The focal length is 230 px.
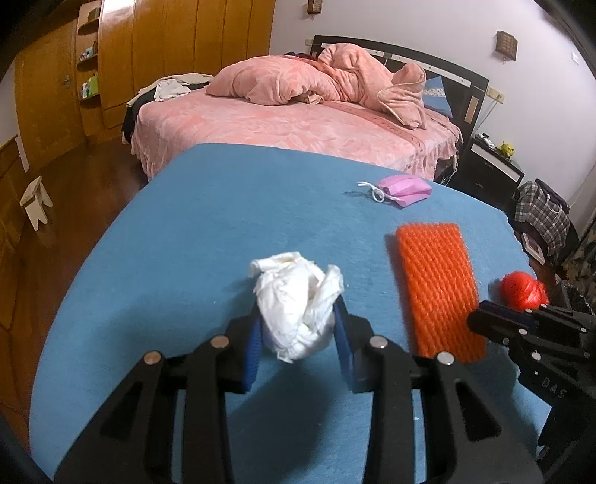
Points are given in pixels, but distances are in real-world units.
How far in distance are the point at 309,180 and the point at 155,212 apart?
0.609 feet

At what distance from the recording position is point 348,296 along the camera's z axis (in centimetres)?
16.6

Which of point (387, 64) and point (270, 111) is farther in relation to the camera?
point (387, 64)

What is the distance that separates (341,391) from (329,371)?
0.01 meters

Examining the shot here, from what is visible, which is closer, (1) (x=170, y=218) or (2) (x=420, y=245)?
(2) (x=420, y=245)

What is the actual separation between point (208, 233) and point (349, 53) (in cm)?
124.2

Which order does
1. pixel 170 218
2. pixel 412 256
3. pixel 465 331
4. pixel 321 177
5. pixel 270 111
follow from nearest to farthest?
pixel 465 331 → pixel 412 256 → pixel 170 218 → pixel 321 177 → pixel 270 111

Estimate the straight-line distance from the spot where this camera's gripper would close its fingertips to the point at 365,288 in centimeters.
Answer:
6.7

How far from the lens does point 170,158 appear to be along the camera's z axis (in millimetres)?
608

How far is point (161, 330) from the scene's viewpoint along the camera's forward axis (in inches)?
5.03

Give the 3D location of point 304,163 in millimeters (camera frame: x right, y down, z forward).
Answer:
(7, -115, 310)

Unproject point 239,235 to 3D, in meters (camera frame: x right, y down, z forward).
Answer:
(-0.053, -0.009, 0.199)

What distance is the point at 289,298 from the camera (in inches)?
3.83

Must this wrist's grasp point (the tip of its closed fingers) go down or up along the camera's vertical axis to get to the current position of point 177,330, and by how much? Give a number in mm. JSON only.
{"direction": "down", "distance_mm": 22}

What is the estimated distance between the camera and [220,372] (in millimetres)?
63

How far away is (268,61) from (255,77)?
0.337 ft

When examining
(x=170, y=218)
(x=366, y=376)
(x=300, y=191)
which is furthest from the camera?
(x=300, y=191)

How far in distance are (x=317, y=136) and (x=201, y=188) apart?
15.21 inches

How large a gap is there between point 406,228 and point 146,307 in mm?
231

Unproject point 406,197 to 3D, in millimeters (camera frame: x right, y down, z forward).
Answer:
(132, -58, 258)

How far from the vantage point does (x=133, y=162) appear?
4.709 feet

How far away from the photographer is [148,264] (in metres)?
0.16

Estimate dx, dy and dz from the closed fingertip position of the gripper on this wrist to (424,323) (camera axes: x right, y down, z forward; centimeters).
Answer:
(9.2, 2.2, 1.1)

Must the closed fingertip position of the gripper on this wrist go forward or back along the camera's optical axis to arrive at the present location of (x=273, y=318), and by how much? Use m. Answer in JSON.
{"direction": "back", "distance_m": 0.037}

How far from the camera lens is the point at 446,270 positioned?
0.16 meters

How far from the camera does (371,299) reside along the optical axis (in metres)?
0.17

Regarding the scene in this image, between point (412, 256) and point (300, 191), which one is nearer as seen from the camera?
point (412, 256)
